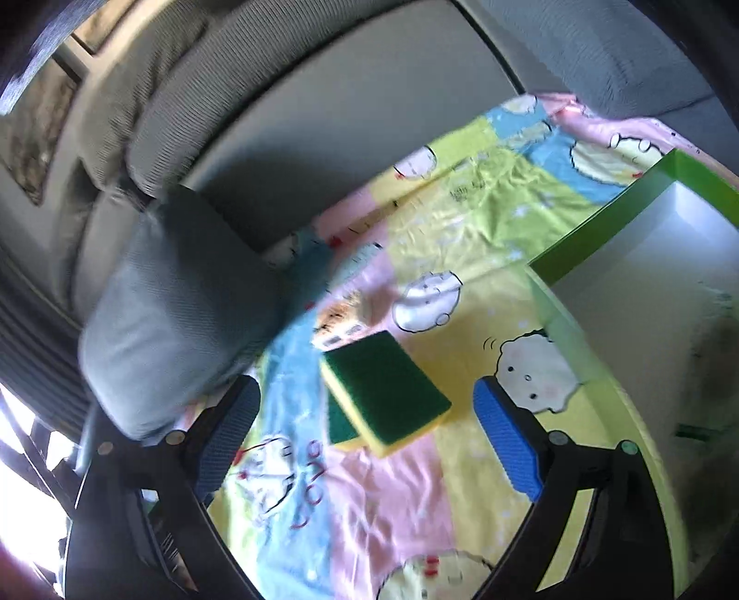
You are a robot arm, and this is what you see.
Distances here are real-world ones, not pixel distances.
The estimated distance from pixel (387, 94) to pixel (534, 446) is 0.488 metres.
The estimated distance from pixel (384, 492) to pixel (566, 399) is 0.151 metres.
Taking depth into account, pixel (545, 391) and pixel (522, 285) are 0.094 metres apart.
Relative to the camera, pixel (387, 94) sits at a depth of 0.371 metres.
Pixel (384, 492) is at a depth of 0.186 metres.
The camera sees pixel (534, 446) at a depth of 0.064 metres.
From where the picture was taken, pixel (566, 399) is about 0.145 metres away.
